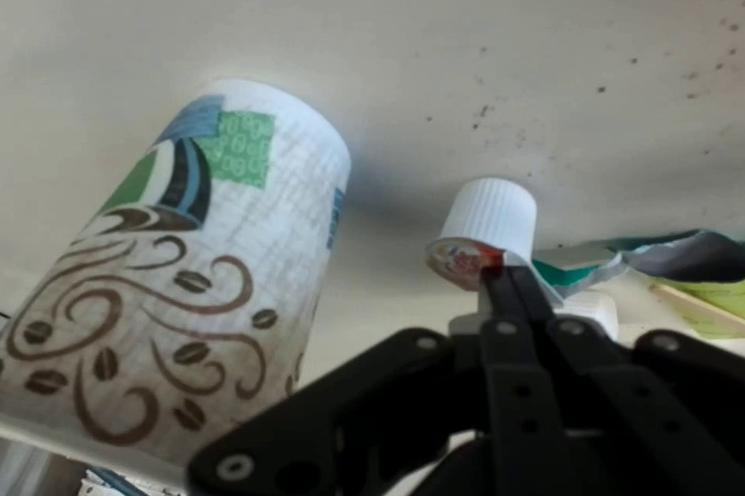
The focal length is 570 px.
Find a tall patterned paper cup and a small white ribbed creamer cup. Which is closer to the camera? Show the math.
Tall patterned paper cup: pixel (180, 280), depth: about 13.7 cm
Small white ribbed creamer cup: pixel (492, 214), depth: about 17.7 cm
Comparison: 13.7 < 17.7
Closer to the camera: tall patterned paper cup
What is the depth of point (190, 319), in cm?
13.4
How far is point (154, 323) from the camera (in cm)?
13.0
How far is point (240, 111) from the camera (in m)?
0.17
